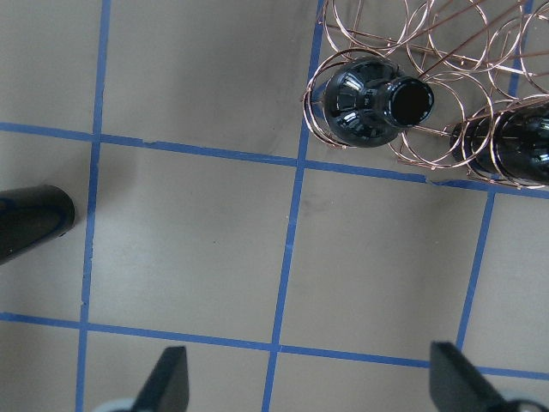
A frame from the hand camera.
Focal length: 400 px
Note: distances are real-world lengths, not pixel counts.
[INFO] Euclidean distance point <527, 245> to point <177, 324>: 45 cm
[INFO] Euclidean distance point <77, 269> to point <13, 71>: 25 cm
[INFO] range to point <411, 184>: 48 cm
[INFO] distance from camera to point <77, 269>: 50 cm
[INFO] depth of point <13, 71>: 46 cm
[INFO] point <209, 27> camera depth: 46 cm
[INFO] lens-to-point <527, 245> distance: 50 cm
